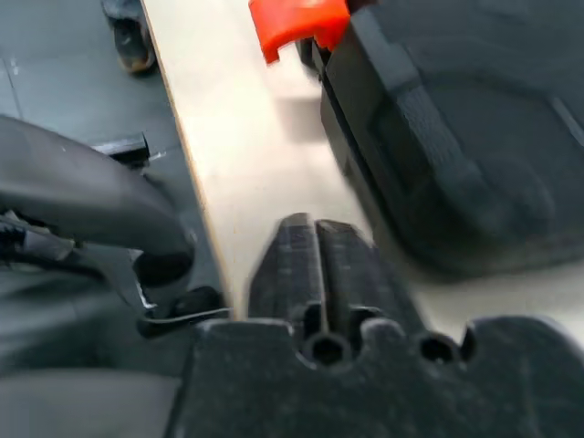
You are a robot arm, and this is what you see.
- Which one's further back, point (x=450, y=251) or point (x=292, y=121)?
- Point (x=292, y=121).
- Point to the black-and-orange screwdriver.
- Can't see any black-and-orange screwdriver.
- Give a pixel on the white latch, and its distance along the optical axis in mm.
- White latch not visible.
